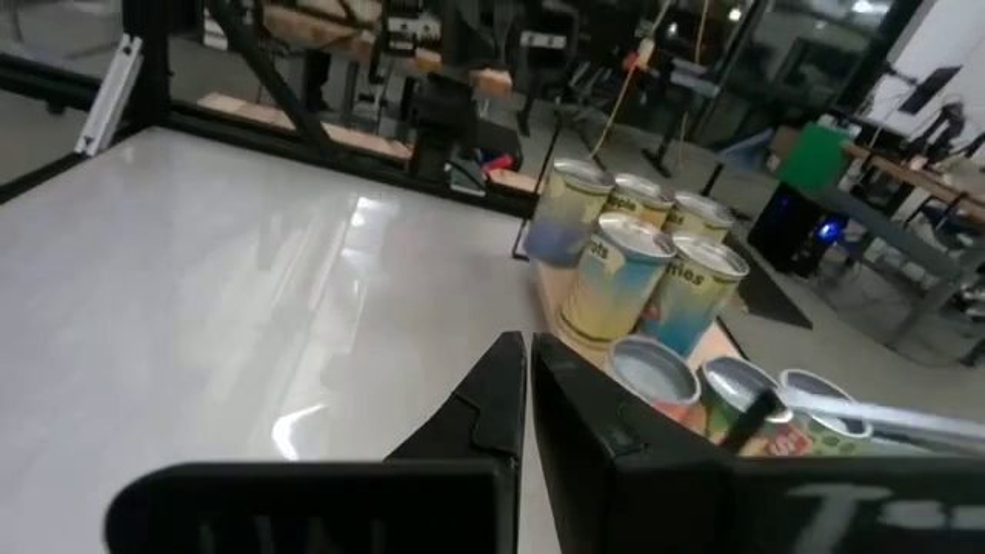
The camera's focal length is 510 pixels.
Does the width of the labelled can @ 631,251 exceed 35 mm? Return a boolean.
true
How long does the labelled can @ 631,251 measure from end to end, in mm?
113
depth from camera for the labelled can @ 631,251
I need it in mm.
381
